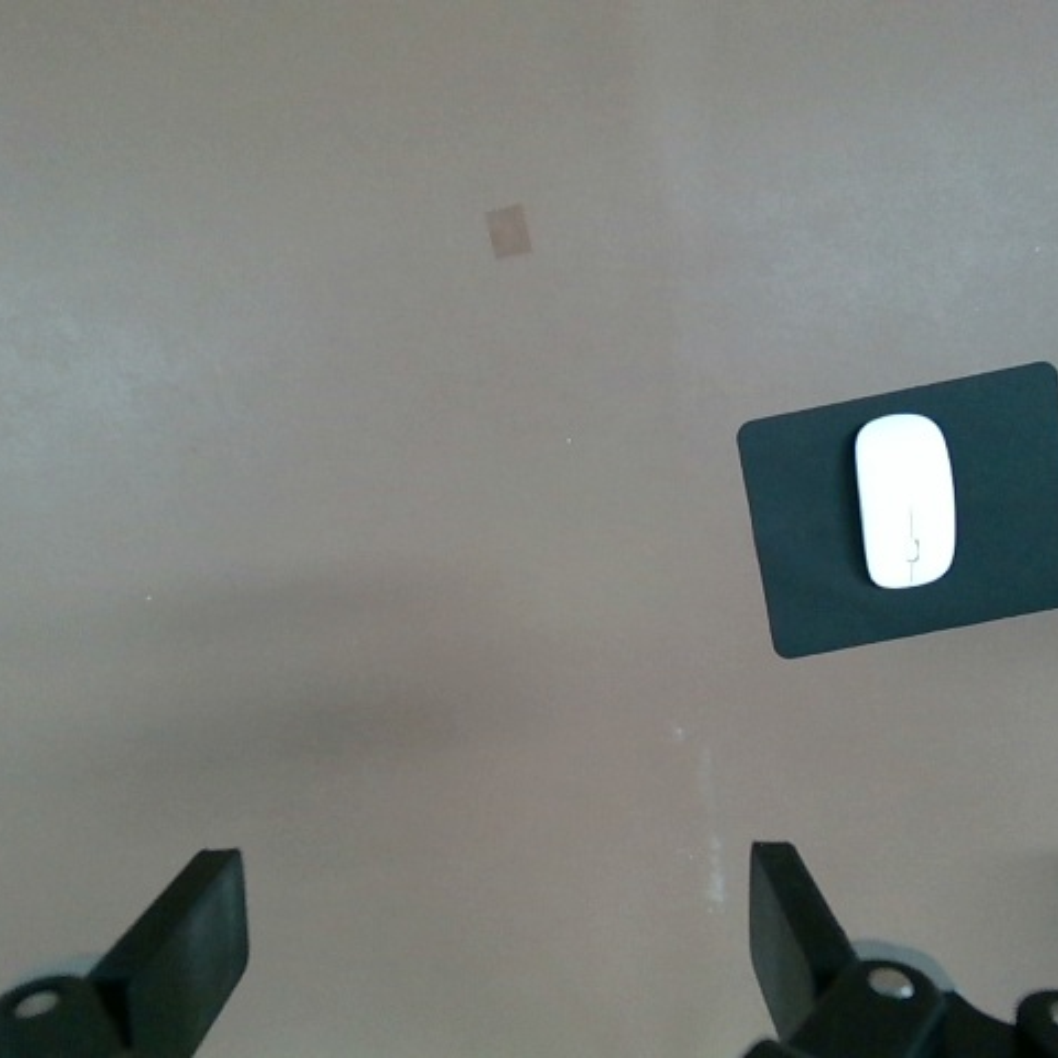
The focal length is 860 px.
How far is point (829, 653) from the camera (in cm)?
57.5
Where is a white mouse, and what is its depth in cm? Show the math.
Position in the image: (898, 450)
Endpoints: (898, 414), (915, 585)
Size in the image = √((915 - 898)² + (585 - 414)²) = 172 px
Physical size ≈ 11.1 cm
Distance from the camera = focal length · physical size / size in the image = 860 · 11.1 / 172 = 55.5 cm
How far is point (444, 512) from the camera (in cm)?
56.8
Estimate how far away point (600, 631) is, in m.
0.58
